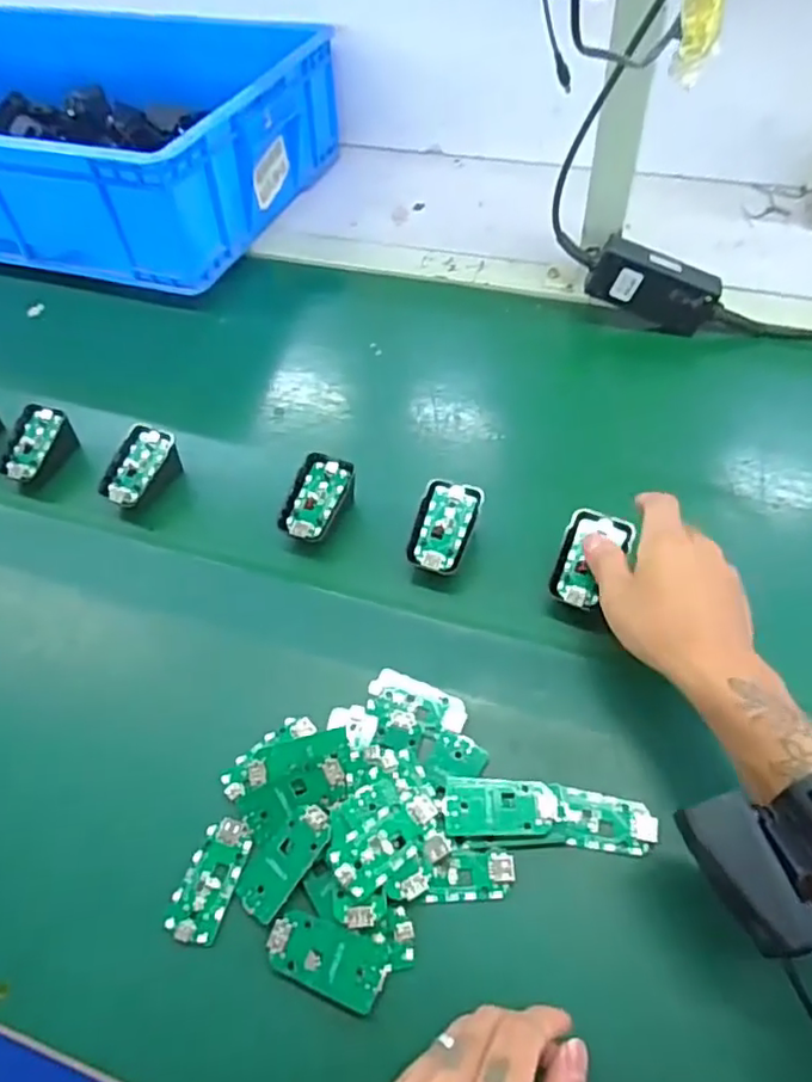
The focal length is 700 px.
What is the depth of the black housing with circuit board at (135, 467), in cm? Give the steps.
Opposite edges: (170, 432), (119, 508)
Physical size ≈ 7.7 cm
Size in pixels = sqrt((170 - 119)^2 + (508 - 432)^2) = 92 px
Distance from the camera = focal length * physical size / size in pixels = 700 * 7.7 / 92 = 58.6 cm
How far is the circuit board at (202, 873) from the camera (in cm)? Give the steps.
Opposite edges: (233, 817), (181, 944)
Physical size ≈ 7.8 cm
Size in pixels = sqrt((233 - 181)^2 + (944 - 817)^2) = 137 px
Distance from the camera = focal length * physical size / size in pixels = 700 * 7.8 / 137 = 39.9 cm
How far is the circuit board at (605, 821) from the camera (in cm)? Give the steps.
Opposite edges: (557, 814), (659, 832)
Physical size ≈ 5.9 cm
Size in pixels = sqrt((659 - 557)^2 + (832 - 814)^2) = 104 px
Distance from the camera = focal length * physical size / size in pixels = 700 * 5.9 / 104 = 39.7 cm
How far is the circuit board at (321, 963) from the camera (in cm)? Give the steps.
Opposite edges: (269, 932), (385, 984)
Physical size ≈ 6.7 cm
Size in pixels = sqrt((385 - 269)^2 + (984 - 932)^2) = 127 px
Distance from the camera = focal length * physical size / size in pixels = 700 * 6.7 / 127 = 36.9 cm
